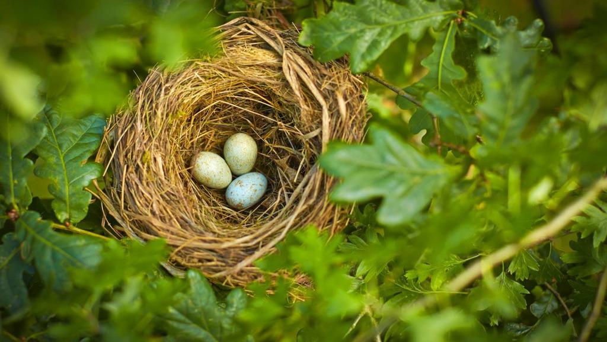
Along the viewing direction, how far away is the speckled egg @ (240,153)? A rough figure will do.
16 in.
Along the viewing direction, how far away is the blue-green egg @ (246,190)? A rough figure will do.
16 in.
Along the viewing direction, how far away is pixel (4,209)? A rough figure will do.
13 in.
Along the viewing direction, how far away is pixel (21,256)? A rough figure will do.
12 in.
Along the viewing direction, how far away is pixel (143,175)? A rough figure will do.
14 in.
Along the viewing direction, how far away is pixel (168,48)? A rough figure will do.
9 in.
